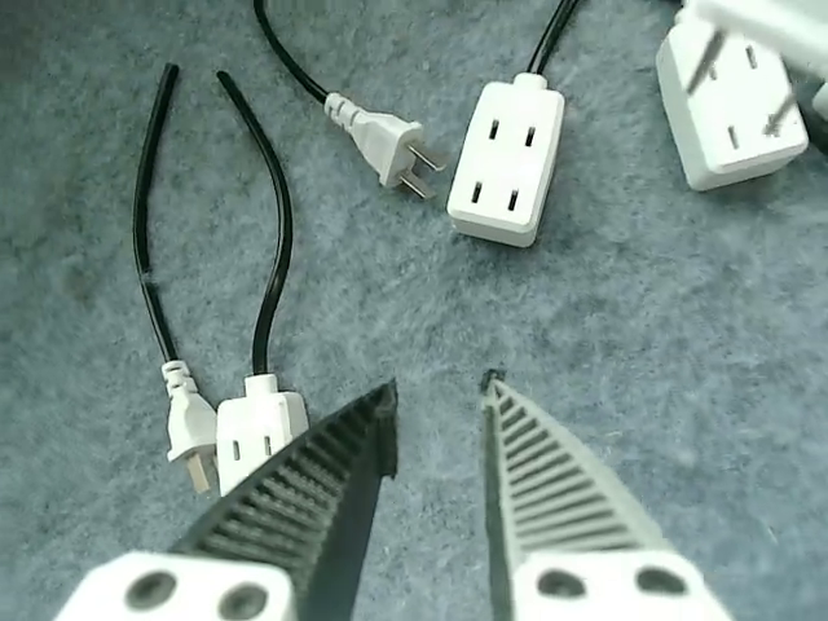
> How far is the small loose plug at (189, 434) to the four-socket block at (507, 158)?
Approx. 14.6 cm.
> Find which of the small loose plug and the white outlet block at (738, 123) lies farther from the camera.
The small loose plug.
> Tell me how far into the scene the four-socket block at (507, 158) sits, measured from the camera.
Approx. 18.7 cm.
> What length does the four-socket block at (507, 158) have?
Approx. 5.7 cm.
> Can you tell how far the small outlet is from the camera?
Approx. 20.3 cm.
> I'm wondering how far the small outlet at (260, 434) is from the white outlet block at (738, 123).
Approx. 18.0 cm.
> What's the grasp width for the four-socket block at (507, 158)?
Approx. 2.9 cm.
